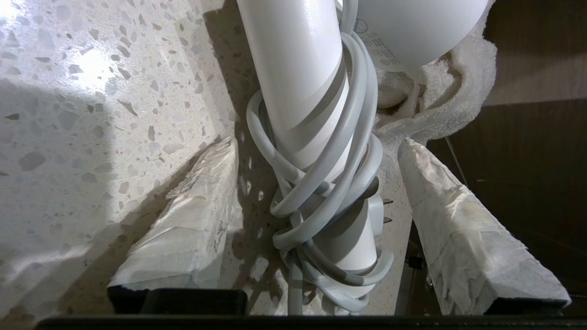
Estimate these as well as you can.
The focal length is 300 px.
Please determine how far apart the hair dryer at (312, 91) and the spot at pixel (283, 78) are. I need it in centimeters.
roughly 1.2 cm
